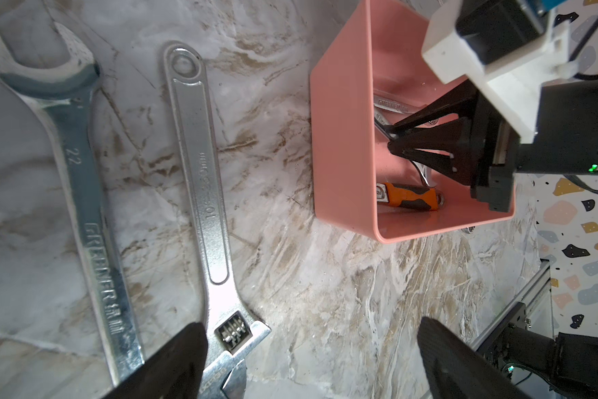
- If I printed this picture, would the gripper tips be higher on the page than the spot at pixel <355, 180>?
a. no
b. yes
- a
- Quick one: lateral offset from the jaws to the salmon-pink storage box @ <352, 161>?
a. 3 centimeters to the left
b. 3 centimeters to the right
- b
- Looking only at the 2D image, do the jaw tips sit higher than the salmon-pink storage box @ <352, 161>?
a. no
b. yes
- a
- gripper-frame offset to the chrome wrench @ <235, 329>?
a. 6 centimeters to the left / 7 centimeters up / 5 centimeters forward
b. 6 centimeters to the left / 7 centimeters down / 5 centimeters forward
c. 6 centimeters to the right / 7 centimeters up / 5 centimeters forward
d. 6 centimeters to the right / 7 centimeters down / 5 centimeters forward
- b
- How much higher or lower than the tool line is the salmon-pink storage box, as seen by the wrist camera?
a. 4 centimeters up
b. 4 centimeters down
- a
